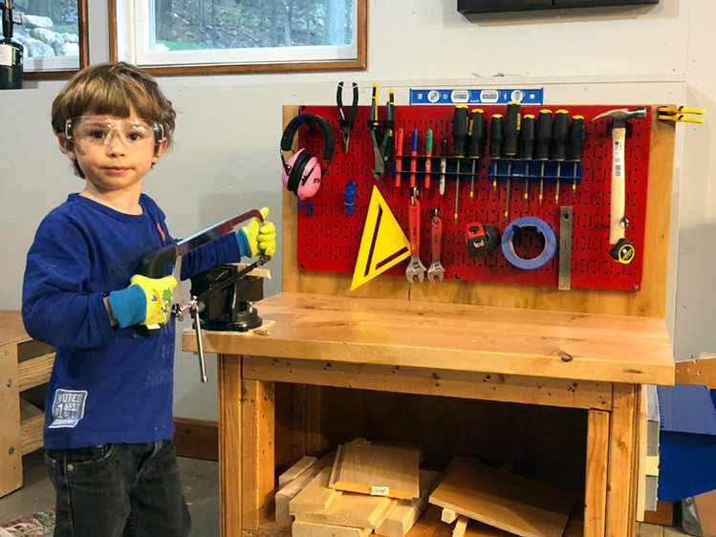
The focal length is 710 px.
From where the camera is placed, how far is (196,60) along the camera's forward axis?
2.53 m

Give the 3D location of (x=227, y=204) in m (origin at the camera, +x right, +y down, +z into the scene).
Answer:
(-0.45, -0.22, 2.44)

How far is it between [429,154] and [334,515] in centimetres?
86

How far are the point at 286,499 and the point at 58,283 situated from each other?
673 millimetres

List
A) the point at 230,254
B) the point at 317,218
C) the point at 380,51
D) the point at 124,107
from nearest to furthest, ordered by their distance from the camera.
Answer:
the point at 124,107, the point at 230,254, the point at 317,218, the point at 380,51

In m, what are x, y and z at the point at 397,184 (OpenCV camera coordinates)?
(0.10, -0.21, 1.76)

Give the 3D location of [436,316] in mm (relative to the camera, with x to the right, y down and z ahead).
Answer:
(177, 109, 1599)

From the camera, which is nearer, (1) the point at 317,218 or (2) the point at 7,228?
(1) the point at 317,218

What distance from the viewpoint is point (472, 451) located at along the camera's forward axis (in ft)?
6.30

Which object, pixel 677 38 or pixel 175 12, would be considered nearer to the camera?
pixel 677 38

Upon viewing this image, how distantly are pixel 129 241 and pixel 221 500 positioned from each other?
60cm

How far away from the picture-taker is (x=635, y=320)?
1.62m

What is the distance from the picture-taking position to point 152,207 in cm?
145

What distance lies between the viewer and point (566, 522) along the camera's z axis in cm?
153

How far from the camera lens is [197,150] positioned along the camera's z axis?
8.04ft

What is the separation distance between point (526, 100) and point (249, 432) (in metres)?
1.25

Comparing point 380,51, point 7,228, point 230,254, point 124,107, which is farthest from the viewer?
point 7,228

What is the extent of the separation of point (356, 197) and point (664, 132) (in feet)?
2.45

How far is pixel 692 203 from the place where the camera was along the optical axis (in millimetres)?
2093

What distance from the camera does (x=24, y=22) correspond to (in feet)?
9.10

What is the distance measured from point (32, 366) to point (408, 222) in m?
1.42

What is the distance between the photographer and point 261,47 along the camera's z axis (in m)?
2.50

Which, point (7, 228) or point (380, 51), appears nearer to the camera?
point (380, 51)
